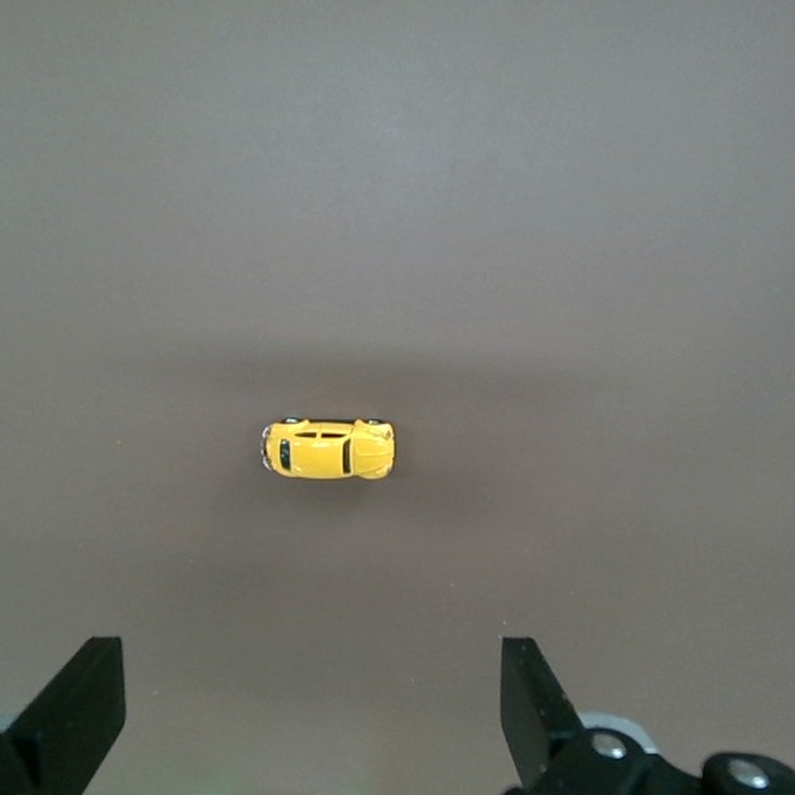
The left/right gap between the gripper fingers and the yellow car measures 3.3 centimetres to the left.
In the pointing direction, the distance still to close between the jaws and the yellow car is 35.1 centimetres.
